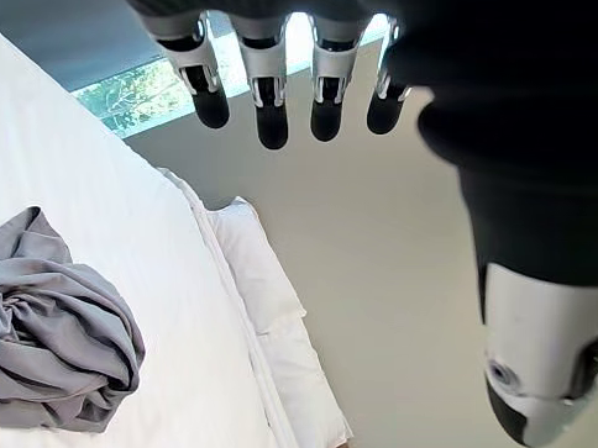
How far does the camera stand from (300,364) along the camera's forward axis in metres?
1.390

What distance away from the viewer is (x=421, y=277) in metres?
1.567

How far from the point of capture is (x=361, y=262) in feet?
5.097

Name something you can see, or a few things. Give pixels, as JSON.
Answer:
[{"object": "grey garment", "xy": [35, 326]}]

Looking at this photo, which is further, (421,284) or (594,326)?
(421,284)

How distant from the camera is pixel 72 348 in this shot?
0.345 meters

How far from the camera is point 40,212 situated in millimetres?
461

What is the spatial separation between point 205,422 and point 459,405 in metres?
1.180

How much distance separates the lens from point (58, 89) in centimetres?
66.1

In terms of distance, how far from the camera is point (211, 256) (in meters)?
1.249

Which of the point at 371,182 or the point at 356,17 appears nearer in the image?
the point at 356,17

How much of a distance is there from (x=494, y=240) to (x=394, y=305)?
1536 mm

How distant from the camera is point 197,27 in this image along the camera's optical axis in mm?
106

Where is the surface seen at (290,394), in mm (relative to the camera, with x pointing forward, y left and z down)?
(1330, 26, 580)

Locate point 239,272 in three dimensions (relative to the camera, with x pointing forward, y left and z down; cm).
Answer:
(139.8, 21.3, 17.2)

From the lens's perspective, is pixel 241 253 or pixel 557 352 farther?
pixel 241 253

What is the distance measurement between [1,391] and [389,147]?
153.3cm

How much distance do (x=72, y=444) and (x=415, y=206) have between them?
143.9 cm
